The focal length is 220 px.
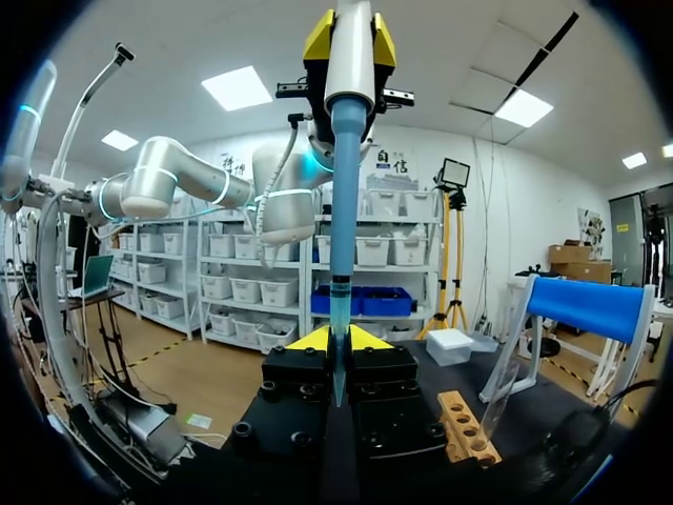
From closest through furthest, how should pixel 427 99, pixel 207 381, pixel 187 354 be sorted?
pixel 207 381 → pixel 187 354 → pixel 427 99

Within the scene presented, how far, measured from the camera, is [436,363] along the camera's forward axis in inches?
20.41

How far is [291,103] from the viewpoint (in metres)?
2.03

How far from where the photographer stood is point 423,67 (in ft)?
4.49

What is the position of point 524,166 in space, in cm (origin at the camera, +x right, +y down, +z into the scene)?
(269.3, -115.4, 227.7)

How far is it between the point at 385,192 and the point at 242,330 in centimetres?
186.4

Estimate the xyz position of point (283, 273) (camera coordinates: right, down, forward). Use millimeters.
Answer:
(-633, 303, 2365)

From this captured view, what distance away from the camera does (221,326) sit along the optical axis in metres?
1.98

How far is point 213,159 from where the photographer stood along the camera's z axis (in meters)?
2.58

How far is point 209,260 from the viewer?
1959mm

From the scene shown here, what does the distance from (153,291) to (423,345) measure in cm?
349.9

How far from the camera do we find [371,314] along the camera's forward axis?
1754 mm

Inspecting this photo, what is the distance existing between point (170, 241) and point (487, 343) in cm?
281.3

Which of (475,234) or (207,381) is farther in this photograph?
(475,234)

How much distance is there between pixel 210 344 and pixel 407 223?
2.45 metres

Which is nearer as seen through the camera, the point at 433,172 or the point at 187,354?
the point at 187,354

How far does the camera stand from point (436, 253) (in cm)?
216.7

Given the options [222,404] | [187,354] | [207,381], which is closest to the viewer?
[222,404]

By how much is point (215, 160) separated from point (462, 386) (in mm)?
3357

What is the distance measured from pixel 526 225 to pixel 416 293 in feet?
6.14

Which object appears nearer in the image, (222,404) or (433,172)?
(222,404)

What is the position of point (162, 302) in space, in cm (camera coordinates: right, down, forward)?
(-224.9, 72.0, 205.1)

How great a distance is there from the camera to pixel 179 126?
2102 mm
